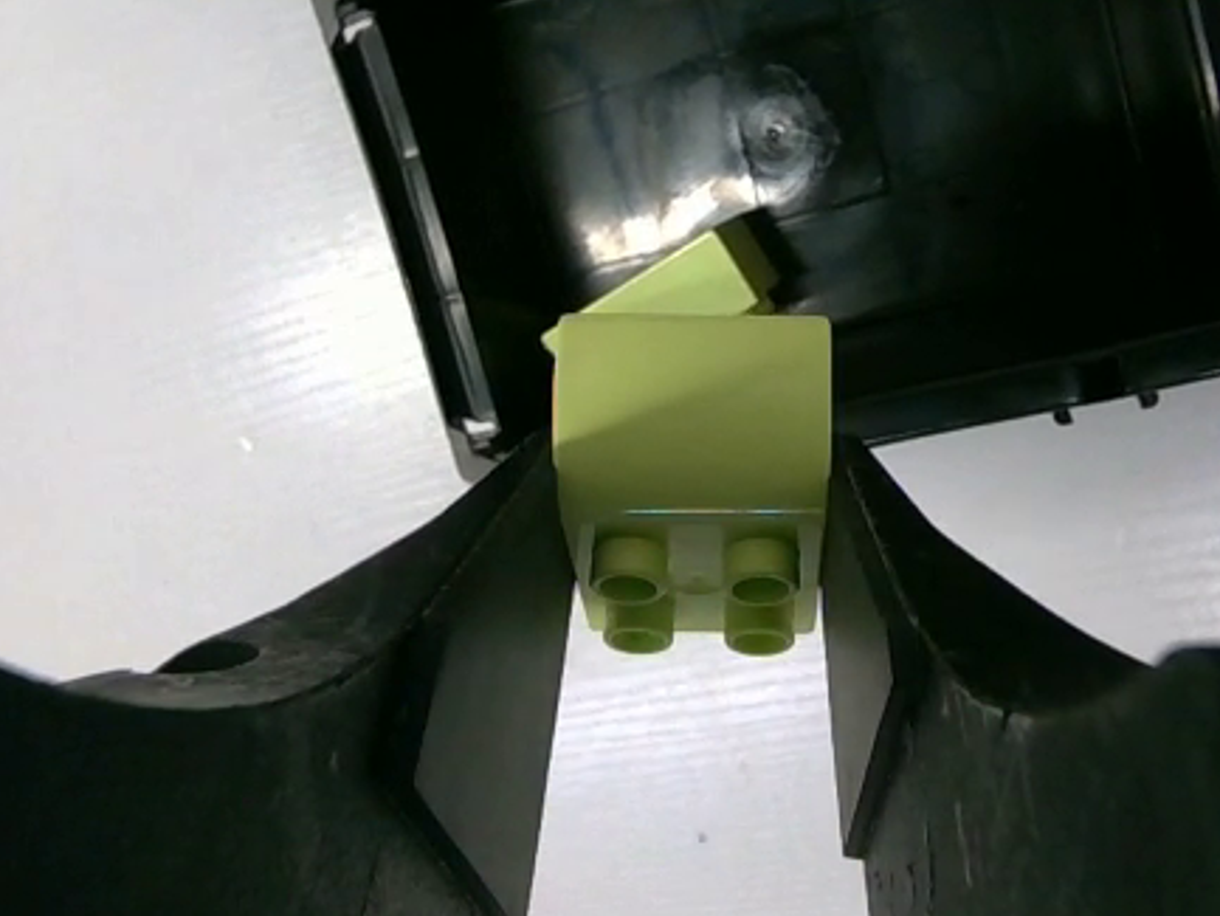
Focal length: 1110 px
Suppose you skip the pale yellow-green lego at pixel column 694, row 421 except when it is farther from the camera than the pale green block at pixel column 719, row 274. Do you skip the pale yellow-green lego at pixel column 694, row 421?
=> Yes
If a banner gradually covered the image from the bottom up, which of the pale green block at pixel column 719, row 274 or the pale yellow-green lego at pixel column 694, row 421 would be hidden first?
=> The pale yellow-green lego
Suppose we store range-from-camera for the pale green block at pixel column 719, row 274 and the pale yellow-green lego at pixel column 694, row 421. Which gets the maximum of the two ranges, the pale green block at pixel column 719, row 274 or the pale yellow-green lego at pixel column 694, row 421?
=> The pale green block
